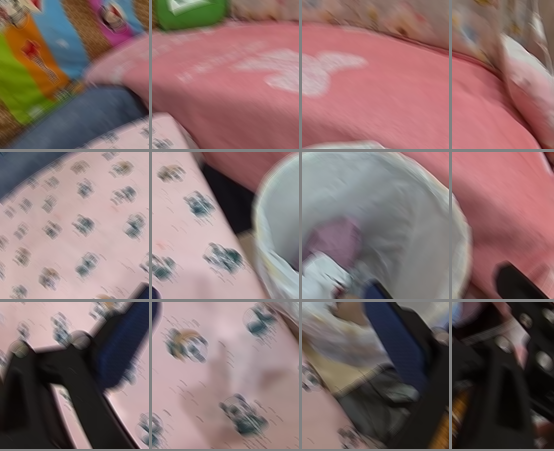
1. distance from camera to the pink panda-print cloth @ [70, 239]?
10.2 inches
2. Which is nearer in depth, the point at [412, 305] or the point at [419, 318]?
the point at [419, 318]
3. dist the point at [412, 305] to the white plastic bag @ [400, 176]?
7.1 inches
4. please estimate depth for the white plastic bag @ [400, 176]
12.4 inches
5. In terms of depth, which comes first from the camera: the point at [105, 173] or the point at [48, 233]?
the point at [48, 233]
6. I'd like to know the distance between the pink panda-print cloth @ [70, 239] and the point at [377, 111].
18.8 inches
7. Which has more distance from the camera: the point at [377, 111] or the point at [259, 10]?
the point at [259, 10]
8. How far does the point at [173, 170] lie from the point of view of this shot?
12.9 inches
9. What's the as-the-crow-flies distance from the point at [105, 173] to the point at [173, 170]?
5.2 inches
